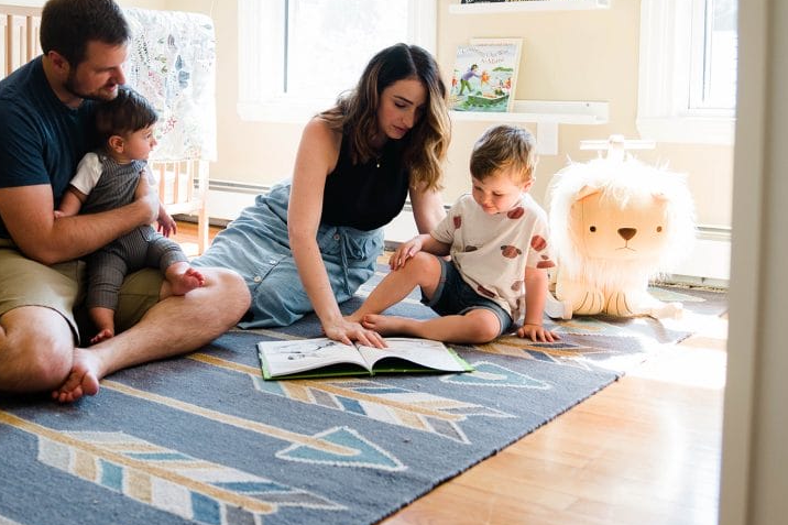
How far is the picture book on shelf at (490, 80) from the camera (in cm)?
343.6
